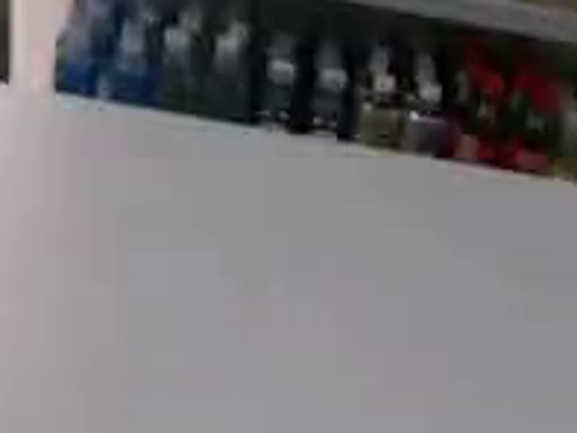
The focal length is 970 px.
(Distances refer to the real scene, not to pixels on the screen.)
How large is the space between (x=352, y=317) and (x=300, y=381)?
5.9cm

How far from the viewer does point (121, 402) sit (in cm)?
36.5

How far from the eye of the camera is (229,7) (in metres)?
1.532

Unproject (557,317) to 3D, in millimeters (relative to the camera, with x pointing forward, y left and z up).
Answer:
(476, -135, -51)

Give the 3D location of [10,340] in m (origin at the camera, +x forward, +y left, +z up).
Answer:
(0.389, 0.112, -0.051)

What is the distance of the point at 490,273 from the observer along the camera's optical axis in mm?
504

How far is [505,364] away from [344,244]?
0.371 ft

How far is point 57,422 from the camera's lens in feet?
1.147

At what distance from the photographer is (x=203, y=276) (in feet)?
1.495

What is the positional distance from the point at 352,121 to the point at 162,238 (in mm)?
982

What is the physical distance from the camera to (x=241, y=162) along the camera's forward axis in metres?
0.573

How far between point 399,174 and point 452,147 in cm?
86.1

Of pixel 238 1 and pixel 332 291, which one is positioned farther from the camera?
pixel 238 1

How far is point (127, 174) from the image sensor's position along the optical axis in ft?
1.754

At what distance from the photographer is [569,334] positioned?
1.513ft

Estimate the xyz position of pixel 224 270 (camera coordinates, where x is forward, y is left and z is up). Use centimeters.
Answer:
(46.1, 3.0, -2.7)

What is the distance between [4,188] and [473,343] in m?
0.248

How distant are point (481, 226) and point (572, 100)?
3.259 feet

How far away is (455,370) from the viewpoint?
0.420 m
